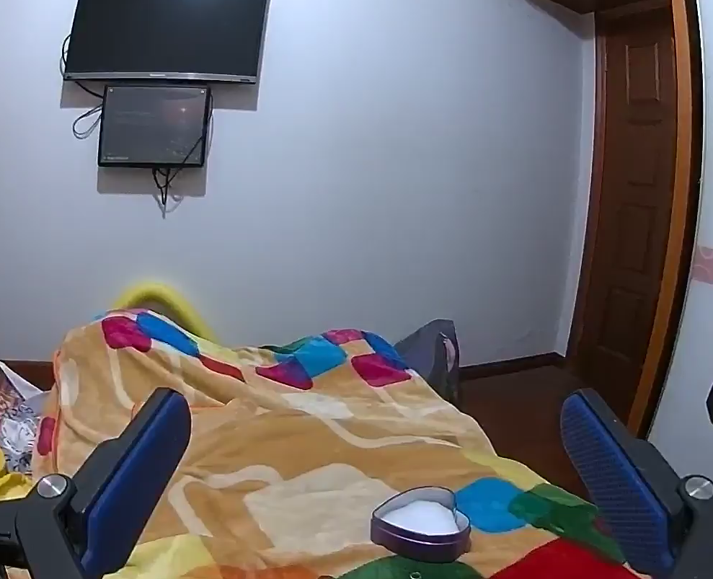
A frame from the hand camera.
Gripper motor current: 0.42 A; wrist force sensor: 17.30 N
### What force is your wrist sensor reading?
My wrist force sensor reads 17.30 N.

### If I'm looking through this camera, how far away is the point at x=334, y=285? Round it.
about 1.8m

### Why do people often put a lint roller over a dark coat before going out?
It picks up lint, hair and dust that show up clearly on dark fabric.

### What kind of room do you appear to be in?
A bedroom

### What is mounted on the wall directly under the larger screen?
A smaller dark screen

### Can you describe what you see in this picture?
Between my two blue-padded gripper fingers is a bed with a colorful blanket and an open heart-shaped box on it, with two dark screens on the wall behind and a brown door to the right.

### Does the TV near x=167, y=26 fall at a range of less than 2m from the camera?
yes

